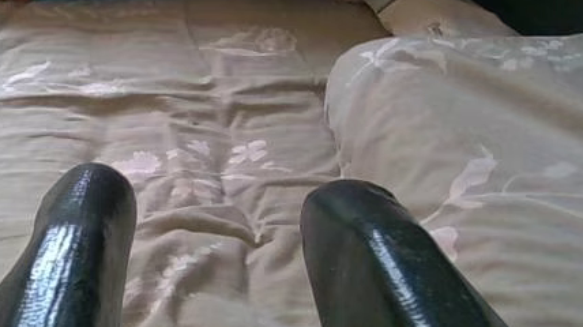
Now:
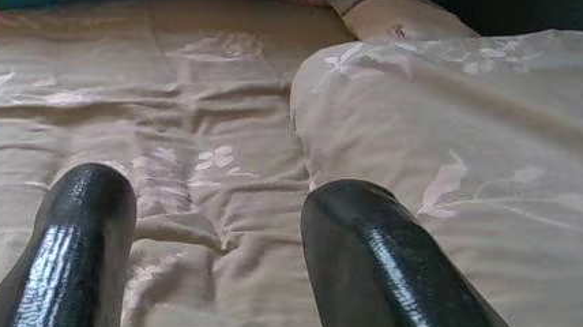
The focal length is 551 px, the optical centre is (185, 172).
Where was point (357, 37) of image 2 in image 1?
[392, 34]
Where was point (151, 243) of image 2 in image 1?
[186, 233]
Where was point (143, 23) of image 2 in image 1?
[177, 16]
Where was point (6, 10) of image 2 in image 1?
[41, 0]
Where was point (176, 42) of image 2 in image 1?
[210, 36]
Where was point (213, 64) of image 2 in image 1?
[247, 59]
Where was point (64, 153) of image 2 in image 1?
[99, 142]
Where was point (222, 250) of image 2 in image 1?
[256, 242]
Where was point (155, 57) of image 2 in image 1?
[189, 51]
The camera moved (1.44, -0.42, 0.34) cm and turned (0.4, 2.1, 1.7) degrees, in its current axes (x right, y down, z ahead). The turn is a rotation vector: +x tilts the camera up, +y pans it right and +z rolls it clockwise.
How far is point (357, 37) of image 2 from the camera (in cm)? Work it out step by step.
In image 1: (392, 34)
Lens distortion: small
With the camera's turn undone = (392, 34) rotated by (-0.4, -2.1, -1.7) degrees = (365, 34)
Parallax in x = 365 - 357 = 8 px, too small to triangulate
Depth ~ 79.2 cm
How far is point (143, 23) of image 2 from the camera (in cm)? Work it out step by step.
In image 1: (177, 16)
Lens distortion: small
With the camera's turn undone = (177, 16) rotated by (-0.4, -2.1, -1.7) degrees = (152, 21)
Parallax in x = 152 - 143 = 9 px, too small to triangulate
Depth ~ 84.3 cm
